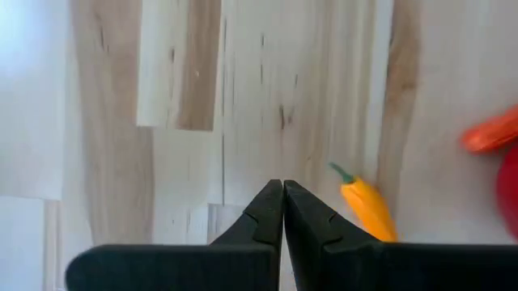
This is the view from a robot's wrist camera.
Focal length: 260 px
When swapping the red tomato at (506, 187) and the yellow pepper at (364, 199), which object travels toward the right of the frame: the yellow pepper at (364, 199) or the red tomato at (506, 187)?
the yellow pepper
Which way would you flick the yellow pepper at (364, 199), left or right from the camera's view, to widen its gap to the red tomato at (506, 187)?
left
